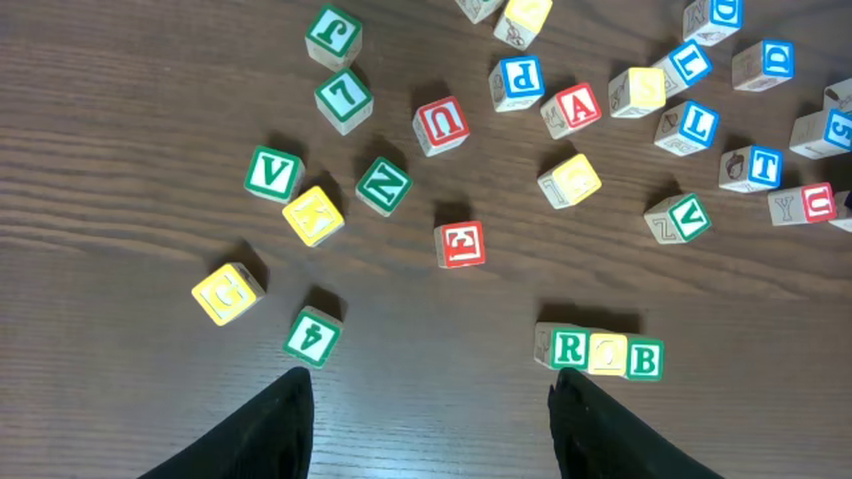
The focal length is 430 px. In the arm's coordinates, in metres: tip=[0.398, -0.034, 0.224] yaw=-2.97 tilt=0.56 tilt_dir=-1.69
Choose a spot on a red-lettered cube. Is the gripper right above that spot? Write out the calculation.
Red-lettered cube: pixel (459, 241)
Spot straight below the gripper: (372, 309)
Offset right in the image ≈ 0.058 m
Offset up in the image ≈ 0.050 m
Image right, in the arm's axes = (cos(yaw), sin(yaw)) = (cos(-2.97), sin(-2.97)) = (-0.985, -0.171)
Image up, in the arm's axes = (-sin(yaw), cos(yaw)) = (0.171, -0.985)
Move = offset right * image right + offset up * image up = 0.058 * (-0.985, -0.171) + 0.050 * (0.171, -0.985) = (-0.049, -0.059) m
New position = tip + move = (0.398, -0.034) + (-0.049, -0.059) = (0.349, -0.093) m
Distance to move = sqrt((-0.049)^2 + (-0.059)^2) = 0.077 m
Lined up (within 0.02 m)? 0.077 >= 0.02, so no
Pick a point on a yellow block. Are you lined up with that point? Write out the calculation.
Yellow block: pixel (312, 214)
Spot straight below the gripper: (372, 309)
Offset right in the image ≈ -0.043 m
Offset up in the image ≈ 0.065 m
Image right, in the arm's axes = (cos(yaw), sin(yaw)) = (cos(-2.97), sin(-2.97)) = (-0.985, -0.171)
Image up, in the arm's axes = (-sin(yaw), cos(yaw)) = (0.171, -0.985)
Move = offset right * image right + offset up * image up = -0.043 * (-0.985, -0.171) + 0.065 * (0.171, -0.985) = (0.053, -0.057) m
New position = tip + move = (0.398, -0.034) + (0.053, -0.057) = (0.451, -0.091) m
Distance to move = sqrt(0.053^2 + (-0.057)^2) = 0.078 m
Lined up (within 0.02 m)? 0.078 >= 0.02, so no
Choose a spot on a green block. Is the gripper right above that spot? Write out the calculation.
Green block: pixel (386, 184)
Spot straight below the gripper: (372, 309)
Offset right in the image ≈ 0.006 m
Offset up in the image ≈ 0.088 m
Image right, in the arm's axes = (cos(yaw), sin(yaw)) = (cos(-2.97), sin(-2.97)) = (-0.985, -0.171)
Image up, in the arm's axes = (-sin(yaw), cos(yaw)) = (0.171, -0.985)
Move = offset right * image right + offset up * image up = 0.006 * (-0.985, -0.171) + 0.088 * (0.171, -0.985) = (0.009, -0.088) m
New position = tip + move = (0.398, -0.034) + (0.009, -0.088) = (0.407, -0.122) m
Distance to move = sqrt(0.009^2 + (-0.088)^2) = 0.088 m
Lined up (within 0.02 m)? 0.088 >= 0.02, so no
